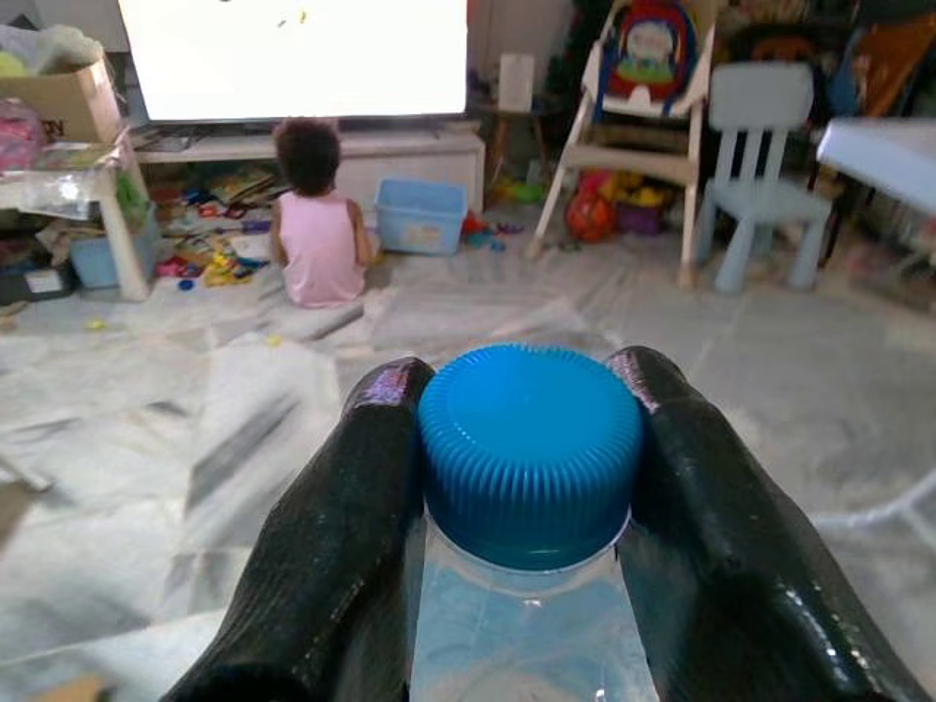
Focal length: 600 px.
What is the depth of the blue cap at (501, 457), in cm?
7.1
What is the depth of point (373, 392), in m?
0.087
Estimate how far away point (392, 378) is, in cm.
9.1
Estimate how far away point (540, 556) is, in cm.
7.1
